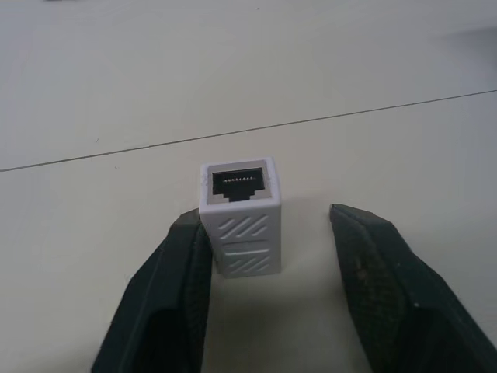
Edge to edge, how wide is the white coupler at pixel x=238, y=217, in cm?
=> 2 cm
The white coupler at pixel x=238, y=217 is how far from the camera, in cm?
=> 8 cm
